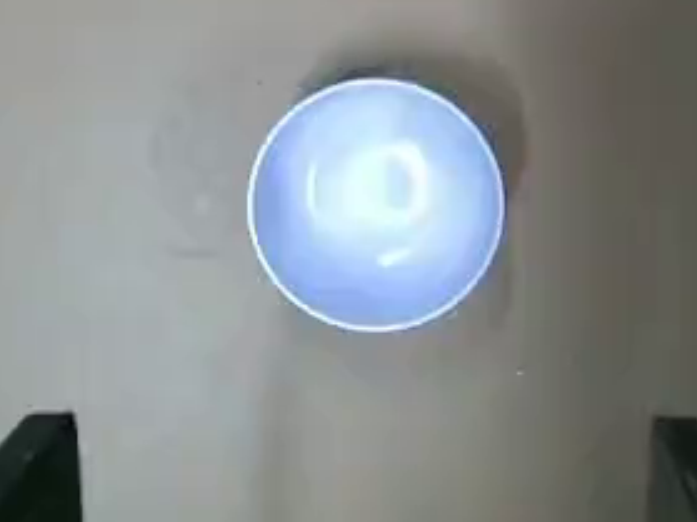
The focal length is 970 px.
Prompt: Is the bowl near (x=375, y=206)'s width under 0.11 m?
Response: No

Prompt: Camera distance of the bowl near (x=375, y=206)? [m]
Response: 0.567

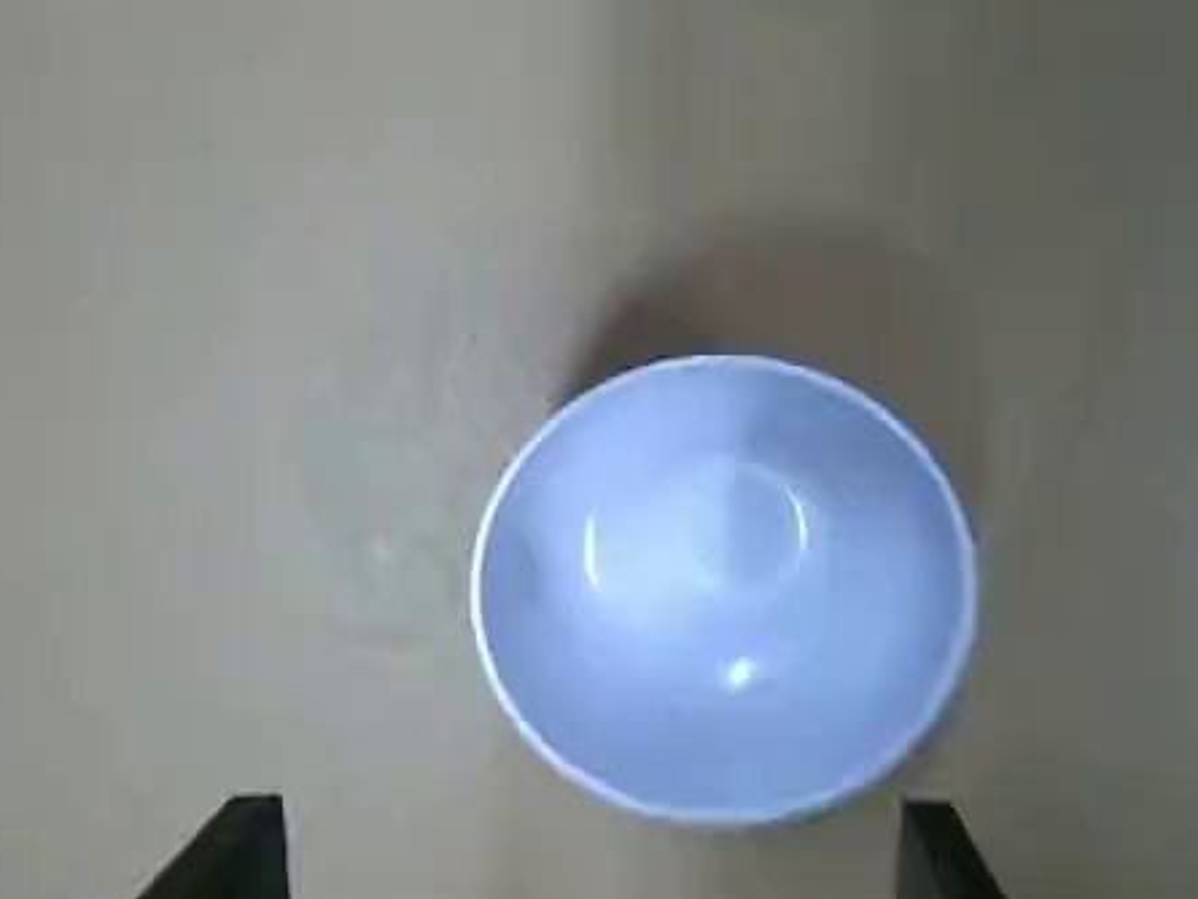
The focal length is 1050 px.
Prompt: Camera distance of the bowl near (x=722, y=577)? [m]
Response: 0.327

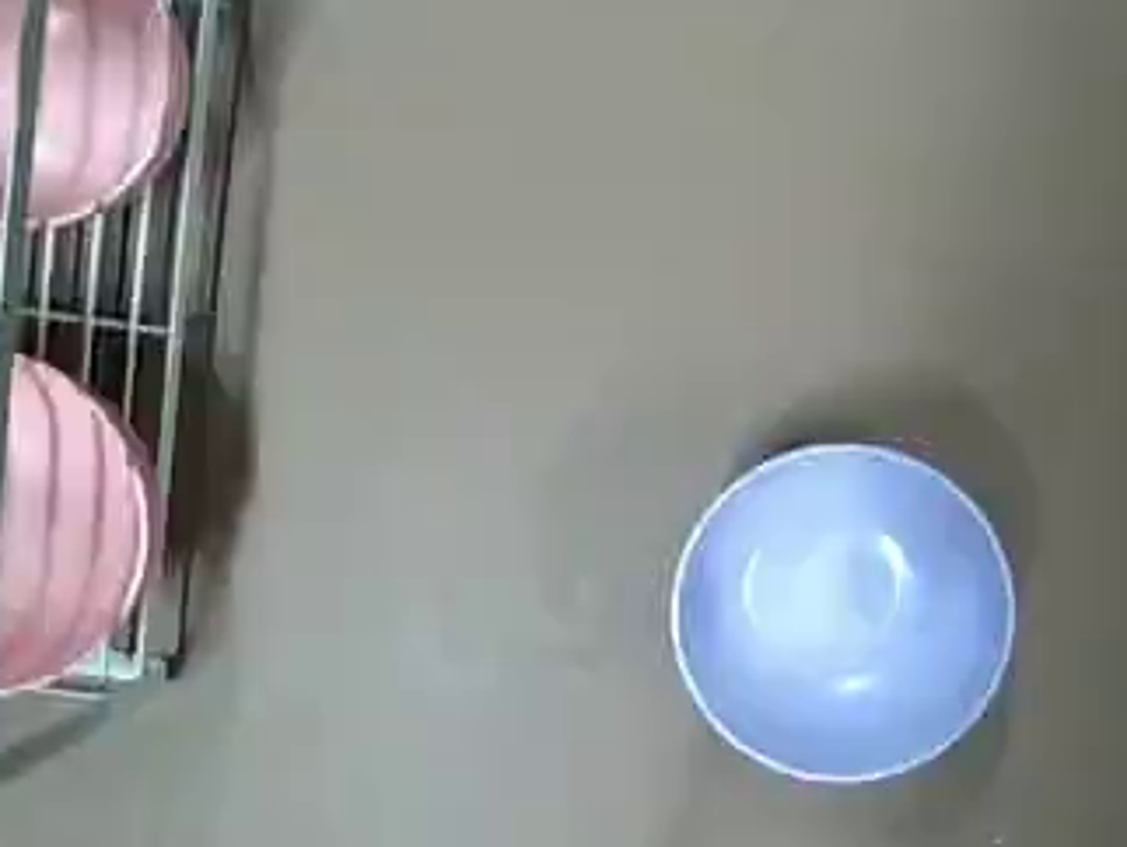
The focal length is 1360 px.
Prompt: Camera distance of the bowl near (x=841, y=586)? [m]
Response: 0.589

